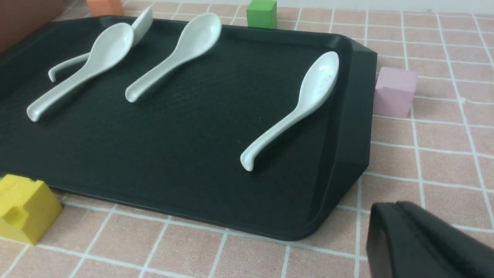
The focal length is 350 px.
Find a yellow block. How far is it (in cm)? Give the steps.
Position in the image: (22, 208)
Opposite edges: (20, 242), (34, 180)
Size in the image = sqrt((34 - 20)^2 + (242 - 180)^2) = 64 px
Physical size ≈ 5.0 cm
Depth = focal length * physical size / size in the image = 350 * 5.0 / 64 = 27.3 cm
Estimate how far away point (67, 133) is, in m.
0.366
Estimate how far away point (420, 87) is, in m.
0.401
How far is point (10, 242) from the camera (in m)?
0.278
